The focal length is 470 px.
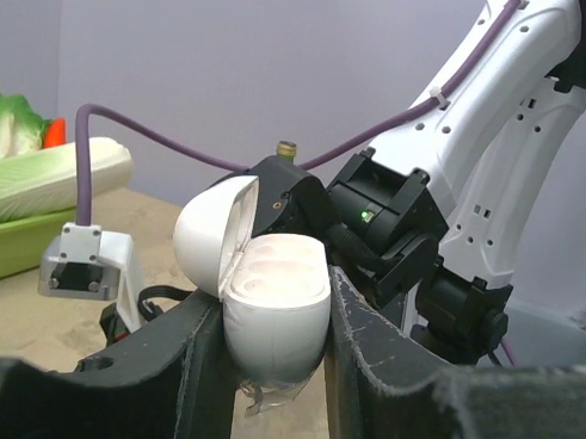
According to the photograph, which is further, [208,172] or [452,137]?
[208,172]

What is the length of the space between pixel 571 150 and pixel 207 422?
72.6 centimetres

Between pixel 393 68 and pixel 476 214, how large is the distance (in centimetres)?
34.8

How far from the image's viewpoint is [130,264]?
0.27 m

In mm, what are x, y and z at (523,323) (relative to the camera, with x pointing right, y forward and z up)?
(348, 693, -158)

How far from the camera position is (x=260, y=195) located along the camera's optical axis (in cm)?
23.9

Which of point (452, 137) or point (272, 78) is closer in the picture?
point (452, 137)

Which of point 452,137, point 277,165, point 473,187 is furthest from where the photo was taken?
point 473,187

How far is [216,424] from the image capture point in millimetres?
100

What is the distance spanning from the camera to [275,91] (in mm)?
765

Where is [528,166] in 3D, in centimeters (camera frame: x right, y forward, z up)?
(20.7, 39.9, 4.7)

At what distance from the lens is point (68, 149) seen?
0.54m

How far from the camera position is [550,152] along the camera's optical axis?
398 mm

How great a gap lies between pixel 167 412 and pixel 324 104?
27.99 inches

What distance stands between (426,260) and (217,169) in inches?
23.44

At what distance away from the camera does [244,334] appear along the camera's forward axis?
9.7cm

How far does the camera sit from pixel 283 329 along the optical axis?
9.6cm

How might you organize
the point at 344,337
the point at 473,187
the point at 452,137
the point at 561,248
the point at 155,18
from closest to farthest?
the point at 344,337, the point at 452,137, the point at 473,187, the point at 561,248, the point at 155,18

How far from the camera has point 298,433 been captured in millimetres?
426

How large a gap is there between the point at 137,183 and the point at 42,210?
14.98 inches

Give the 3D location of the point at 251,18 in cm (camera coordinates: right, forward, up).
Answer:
(-6.7, 74.0, 32.4)

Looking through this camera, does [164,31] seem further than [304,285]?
Yes

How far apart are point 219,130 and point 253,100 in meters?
0.09
